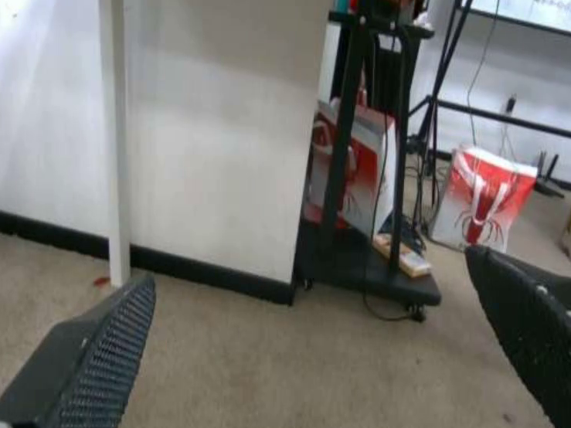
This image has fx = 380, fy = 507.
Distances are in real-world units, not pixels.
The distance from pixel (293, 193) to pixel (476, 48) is 94.9 inches.
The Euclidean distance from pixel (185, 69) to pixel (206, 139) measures 4.9 inches.
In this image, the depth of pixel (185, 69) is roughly 33.8 inches.
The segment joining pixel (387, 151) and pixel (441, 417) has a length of 20.8 inches.
